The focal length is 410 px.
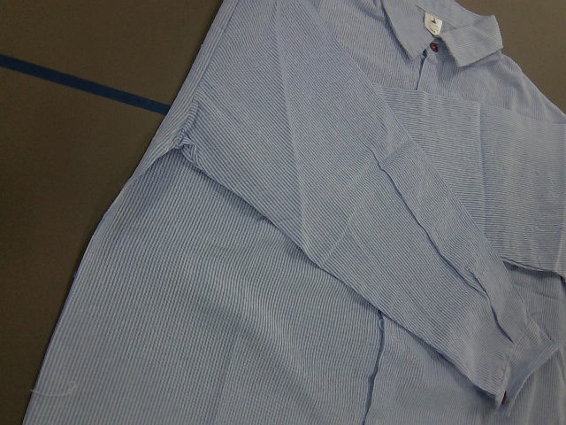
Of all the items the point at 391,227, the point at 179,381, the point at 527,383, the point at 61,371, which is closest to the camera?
the point at 61,371

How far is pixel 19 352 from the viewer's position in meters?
0.284

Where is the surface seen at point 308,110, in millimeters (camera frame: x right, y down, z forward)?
(24, -102, 401)

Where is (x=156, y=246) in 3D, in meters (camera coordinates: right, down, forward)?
(-0.100, 0.025, 0.327)

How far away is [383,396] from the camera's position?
37.1cm

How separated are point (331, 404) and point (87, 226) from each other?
0.248m

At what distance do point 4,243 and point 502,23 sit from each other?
0.617 meters

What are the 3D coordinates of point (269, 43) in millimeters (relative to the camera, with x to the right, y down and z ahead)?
(-14, -167, 401)

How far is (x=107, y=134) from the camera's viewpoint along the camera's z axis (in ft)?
1.088

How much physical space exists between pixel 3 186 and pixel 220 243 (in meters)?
0.164

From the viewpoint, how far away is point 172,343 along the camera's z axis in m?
0.317

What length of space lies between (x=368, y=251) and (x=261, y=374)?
5.88 inches

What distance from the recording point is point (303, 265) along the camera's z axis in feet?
1.212

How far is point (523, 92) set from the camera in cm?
53.4

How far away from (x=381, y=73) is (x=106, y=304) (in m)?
0.354

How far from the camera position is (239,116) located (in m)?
0.372

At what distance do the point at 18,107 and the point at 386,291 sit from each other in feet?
1.141

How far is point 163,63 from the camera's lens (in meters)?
0.360

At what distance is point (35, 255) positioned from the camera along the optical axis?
29.8 centimetres

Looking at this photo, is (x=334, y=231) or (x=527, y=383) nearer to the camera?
(x=334, y=231)

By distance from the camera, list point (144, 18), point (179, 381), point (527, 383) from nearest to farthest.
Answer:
point (179, 381) → point (144, 18) → point (527, 383)

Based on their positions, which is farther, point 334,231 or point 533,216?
point 533,216

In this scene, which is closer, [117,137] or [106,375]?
[106,375]
